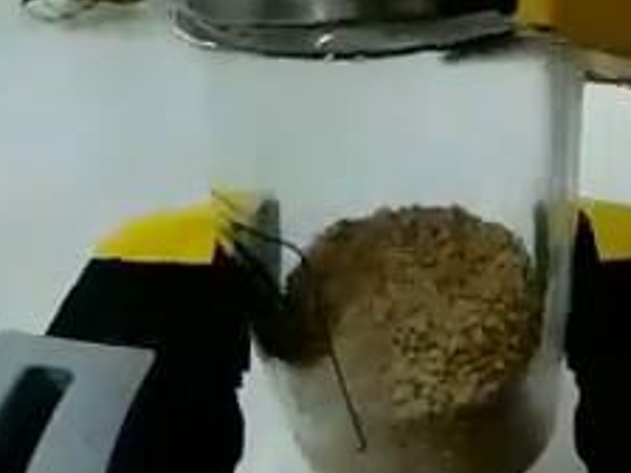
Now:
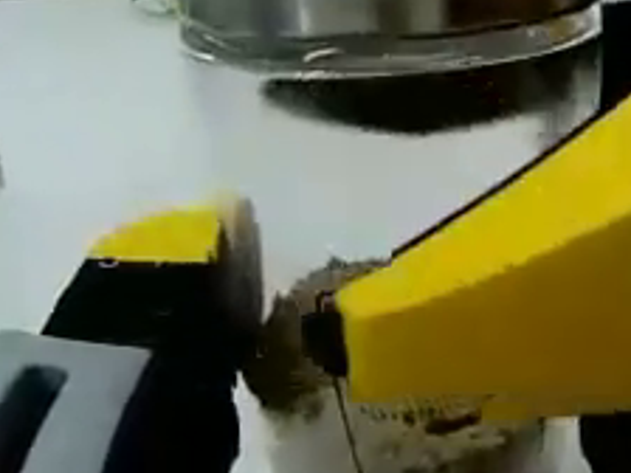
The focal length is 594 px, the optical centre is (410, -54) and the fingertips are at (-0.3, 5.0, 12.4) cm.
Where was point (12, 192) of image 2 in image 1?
out of view
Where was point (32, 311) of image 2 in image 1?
[11, 311]
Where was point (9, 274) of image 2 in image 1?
out of view
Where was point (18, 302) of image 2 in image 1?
out of view
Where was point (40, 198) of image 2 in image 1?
out of view
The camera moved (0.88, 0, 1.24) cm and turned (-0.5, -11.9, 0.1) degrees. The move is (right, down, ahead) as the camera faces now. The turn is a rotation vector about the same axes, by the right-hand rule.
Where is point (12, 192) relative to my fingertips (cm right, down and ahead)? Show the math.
Match in image 1: out of view, so can't triangulate
Depth ≈ 25.3 cm
Right of the camera ≈ -22.0 cm
Down from the camera ≈ 13.6 cm
From the fingertips = (right, down, depth) - fingertips = (-22.0, 13.6, 25.3) - (-0.3, 5.0, 12.4) = (-21.7, 8.6, 12.9) cm
Between the fingers? no
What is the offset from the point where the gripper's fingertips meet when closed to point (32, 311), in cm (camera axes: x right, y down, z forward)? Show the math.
Match in image 1: (11, 311)
Lens distortion: too large to triangulate
Depth ≈ 16.2 cm
Right of the camera ≈ -14.6 cm
Down from the camera ≈ 14.1 cm
From the fingertips = (right, down, depth) - fingertips = (-14.6, 14.1, 16.2) - (-0.3, 5.0, 12.4) = (-14.3, 9.1, 3.8) cm
Between the fingers? no
